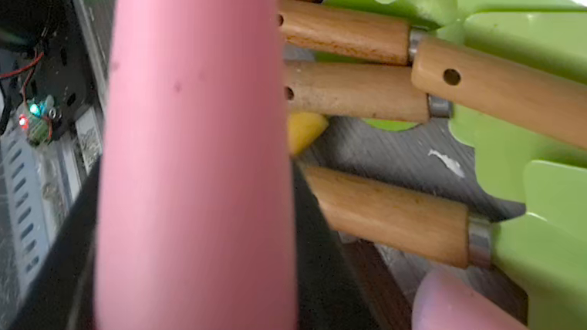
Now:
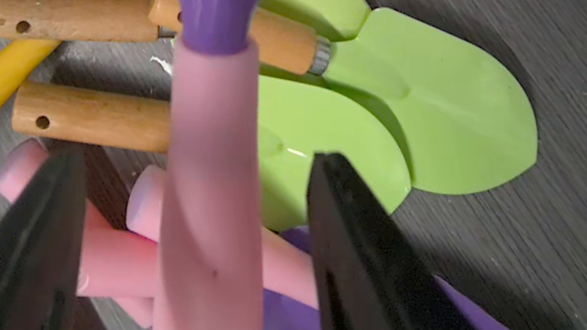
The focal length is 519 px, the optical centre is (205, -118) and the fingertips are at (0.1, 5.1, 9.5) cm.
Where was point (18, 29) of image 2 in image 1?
[286, 97]
